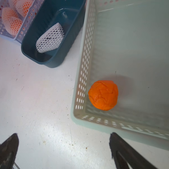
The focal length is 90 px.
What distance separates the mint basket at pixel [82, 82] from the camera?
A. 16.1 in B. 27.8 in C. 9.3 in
C
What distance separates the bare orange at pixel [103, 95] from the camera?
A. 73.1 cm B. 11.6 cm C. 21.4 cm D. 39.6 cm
C
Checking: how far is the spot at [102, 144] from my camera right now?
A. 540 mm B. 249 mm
B
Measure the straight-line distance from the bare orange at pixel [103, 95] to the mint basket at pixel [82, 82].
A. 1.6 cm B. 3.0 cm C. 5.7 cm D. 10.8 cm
C
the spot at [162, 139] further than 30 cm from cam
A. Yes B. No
B
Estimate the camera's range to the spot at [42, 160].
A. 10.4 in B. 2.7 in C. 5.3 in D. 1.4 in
A
